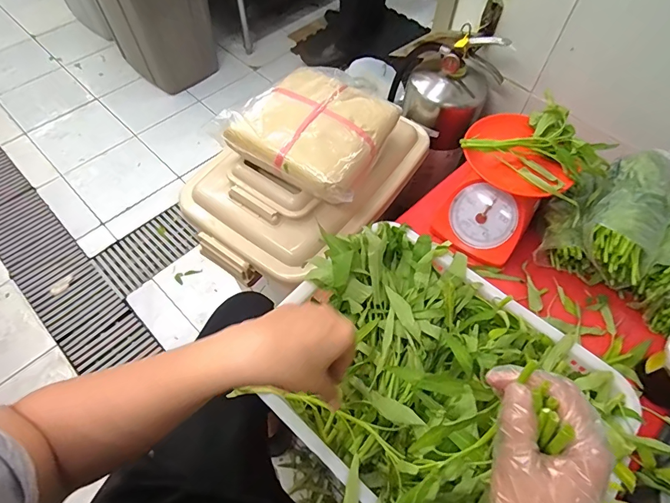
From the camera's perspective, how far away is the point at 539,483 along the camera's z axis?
25.6cm

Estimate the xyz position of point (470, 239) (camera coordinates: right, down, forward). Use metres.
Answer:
(0.227, -0.020, 0.690)

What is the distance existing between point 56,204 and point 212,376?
157.2 centimetres

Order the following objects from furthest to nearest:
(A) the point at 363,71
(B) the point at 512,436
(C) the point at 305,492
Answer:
(A) the point at 363,71 > (C) the point at 305,492 > (B) the point at 512,436

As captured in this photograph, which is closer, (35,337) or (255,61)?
(35,337)

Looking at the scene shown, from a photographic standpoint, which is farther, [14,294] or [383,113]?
[14,294]

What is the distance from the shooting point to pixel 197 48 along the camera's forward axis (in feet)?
5.796

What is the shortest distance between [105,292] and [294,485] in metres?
0.838

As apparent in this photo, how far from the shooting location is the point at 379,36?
73.41 inches

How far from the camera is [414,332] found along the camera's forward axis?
19.57 inches

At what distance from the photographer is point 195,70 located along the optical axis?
184.1cm

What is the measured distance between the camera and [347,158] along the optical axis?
642mm

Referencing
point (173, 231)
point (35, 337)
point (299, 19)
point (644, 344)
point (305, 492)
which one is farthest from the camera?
point (299, 19)

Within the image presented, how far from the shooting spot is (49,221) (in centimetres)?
145.2

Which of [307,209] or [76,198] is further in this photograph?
[76,198]

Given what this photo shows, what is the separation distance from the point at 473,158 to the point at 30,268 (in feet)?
4.716

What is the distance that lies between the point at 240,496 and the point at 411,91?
2.641 feet

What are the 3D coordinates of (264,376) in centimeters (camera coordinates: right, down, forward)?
(-5.8, 10.3, 34.0)

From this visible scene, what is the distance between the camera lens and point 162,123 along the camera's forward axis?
1.792 metres

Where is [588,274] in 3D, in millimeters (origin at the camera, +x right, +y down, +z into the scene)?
(411, 38, 665)

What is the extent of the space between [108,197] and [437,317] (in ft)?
4.801

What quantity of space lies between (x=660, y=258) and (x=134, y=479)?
0.743 metres

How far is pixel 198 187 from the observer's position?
29.78 inches
